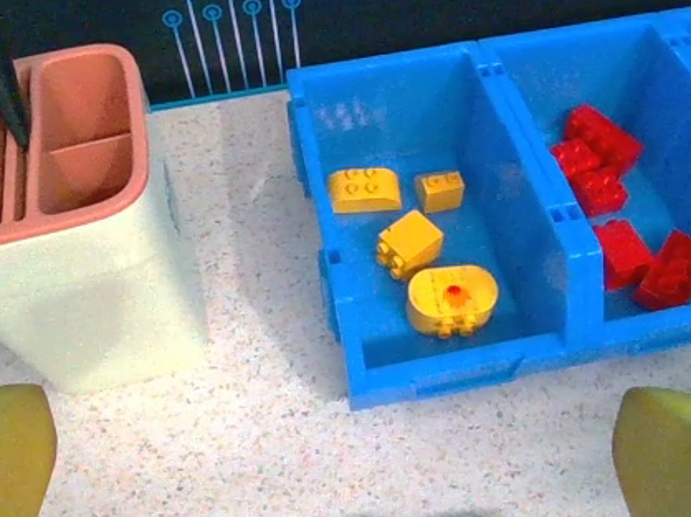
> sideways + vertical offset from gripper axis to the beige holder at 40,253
14 centimeters to the left, 10 centimeters down
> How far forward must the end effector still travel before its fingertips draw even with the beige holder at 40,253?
Around 20 centimeters
